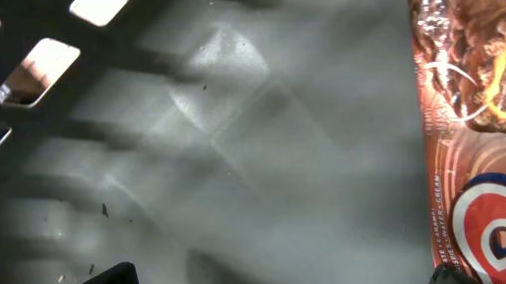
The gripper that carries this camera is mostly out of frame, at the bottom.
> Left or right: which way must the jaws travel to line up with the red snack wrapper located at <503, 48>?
right
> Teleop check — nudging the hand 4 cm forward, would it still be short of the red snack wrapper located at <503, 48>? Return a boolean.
false
